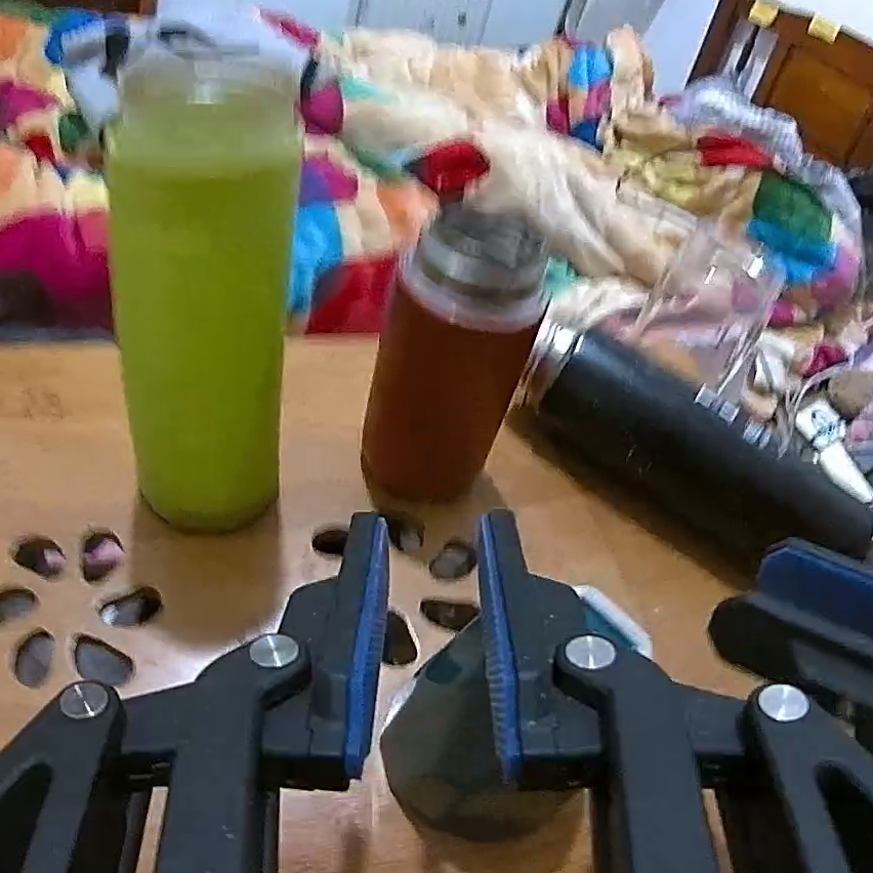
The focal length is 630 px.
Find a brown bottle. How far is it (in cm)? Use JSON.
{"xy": [470, 300], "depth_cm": 22.1}
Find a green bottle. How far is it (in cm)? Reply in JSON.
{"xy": [203, 143], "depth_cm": 15.1}
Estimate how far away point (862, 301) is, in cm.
87.1
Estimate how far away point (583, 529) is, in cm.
30.1
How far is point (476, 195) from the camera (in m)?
0.661
